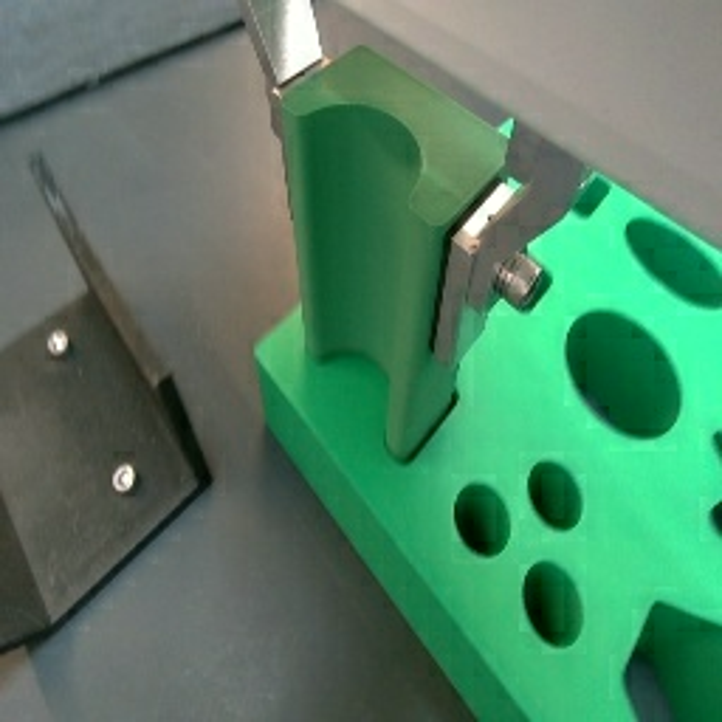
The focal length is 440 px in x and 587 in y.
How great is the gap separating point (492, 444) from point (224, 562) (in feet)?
0.42

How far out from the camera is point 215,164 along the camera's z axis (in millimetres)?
320

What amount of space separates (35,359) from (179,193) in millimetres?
123

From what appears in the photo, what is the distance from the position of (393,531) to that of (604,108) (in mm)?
128

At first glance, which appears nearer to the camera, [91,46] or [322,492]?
[322,492]

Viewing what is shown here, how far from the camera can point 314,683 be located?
185mm

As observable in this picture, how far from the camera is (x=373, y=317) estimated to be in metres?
0.17

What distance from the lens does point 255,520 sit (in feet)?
0.70

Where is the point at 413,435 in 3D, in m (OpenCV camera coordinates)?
(0.023, 0.021, 0.168)

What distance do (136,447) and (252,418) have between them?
0.06 metres

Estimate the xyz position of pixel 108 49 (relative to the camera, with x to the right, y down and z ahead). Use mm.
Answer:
(-196, -187, 349)

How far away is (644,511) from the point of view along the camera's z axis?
176 millimetres

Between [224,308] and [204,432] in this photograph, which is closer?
[204,432]

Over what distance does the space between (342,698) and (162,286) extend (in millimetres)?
200

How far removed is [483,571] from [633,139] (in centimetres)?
12.8

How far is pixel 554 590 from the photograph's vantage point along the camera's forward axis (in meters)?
0.17

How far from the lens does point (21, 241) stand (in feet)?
0.91

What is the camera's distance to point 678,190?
64 mm

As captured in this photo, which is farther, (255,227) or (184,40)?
(184,40)

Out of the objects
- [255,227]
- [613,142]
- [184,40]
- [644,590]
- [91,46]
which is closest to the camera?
[613,142]

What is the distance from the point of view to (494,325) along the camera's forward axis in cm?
21.1

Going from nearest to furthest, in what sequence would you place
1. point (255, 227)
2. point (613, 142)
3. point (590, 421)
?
point (613, 142)
point (590, 421)
point (255, 227)

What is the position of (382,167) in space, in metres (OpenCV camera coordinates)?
(0.009, -0.044, 0.132)
